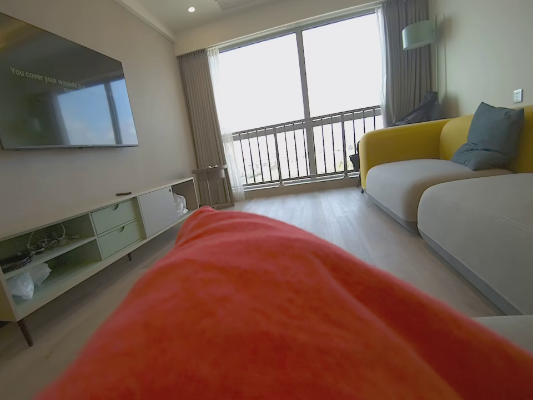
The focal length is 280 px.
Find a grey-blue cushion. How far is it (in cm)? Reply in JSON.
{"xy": [487, 151], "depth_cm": 144.9}
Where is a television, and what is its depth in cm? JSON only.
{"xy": [55, 84], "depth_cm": 171.3}
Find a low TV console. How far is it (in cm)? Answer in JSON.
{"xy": [116, 225], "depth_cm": 174.8}
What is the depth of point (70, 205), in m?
1.840
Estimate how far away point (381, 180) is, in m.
2.104
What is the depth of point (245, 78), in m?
3.645
